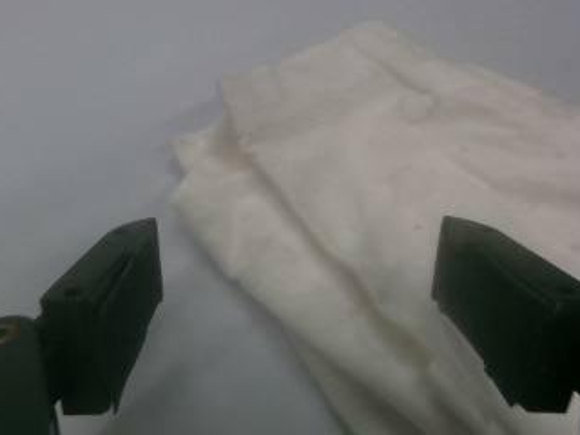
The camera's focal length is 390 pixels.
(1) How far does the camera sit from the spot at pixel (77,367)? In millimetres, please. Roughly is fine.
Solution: 63
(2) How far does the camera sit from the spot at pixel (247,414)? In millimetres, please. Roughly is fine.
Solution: 100
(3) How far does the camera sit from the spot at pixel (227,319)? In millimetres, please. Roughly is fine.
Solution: 113
